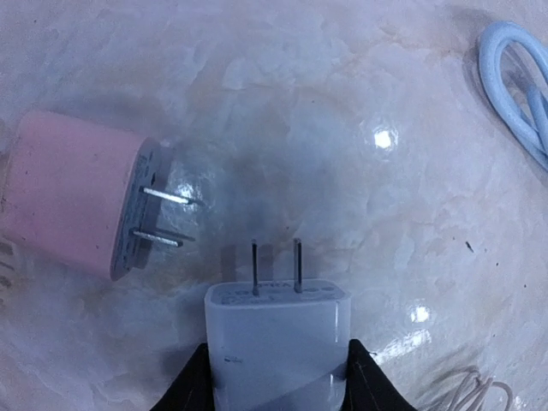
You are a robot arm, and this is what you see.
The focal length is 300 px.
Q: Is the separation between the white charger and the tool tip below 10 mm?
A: no
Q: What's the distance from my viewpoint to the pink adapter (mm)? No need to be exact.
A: Looking through the camera, the pink adapter is about 67 mm away.
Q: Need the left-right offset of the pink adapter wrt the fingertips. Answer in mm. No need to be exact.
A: Relative to the jaws, the side-to-side position of the pink adapter is 51 mm to the left.
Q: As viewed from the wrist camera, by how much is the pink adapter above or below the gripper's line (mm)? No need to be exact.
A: According to the wrist camera, the pink adapter sits relative to the claw's center line at 64 mm up.
